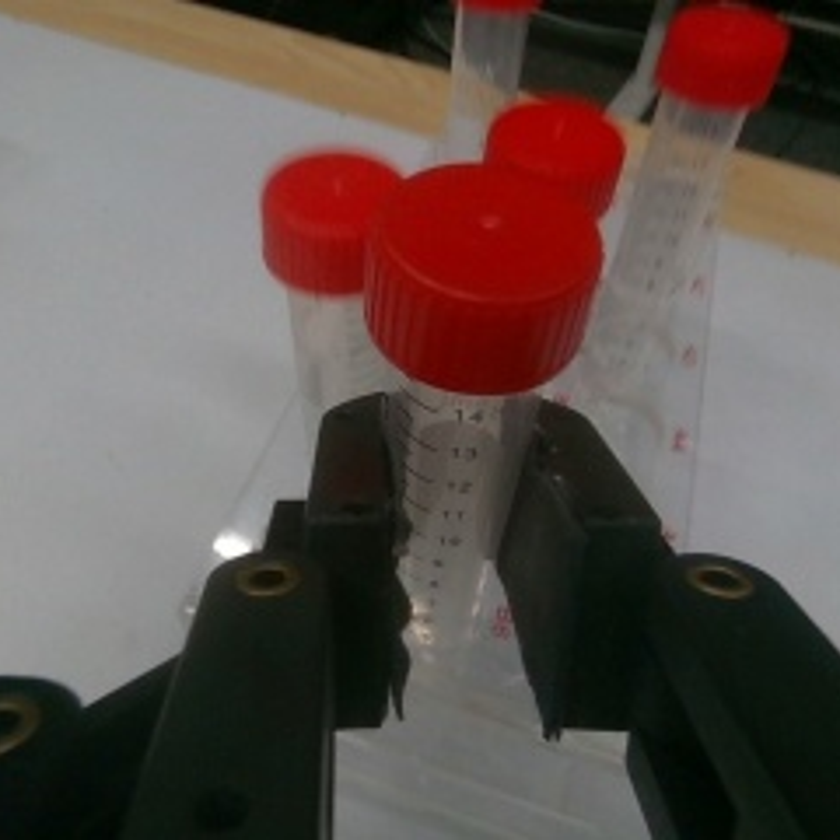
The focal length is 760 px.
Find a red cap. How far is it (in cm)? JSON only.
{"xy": [484, 246], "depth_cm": 5.5}
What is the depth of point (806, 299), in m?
0.280
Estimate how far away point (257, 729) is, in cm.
5.3
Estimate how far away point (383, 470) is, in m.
0.082
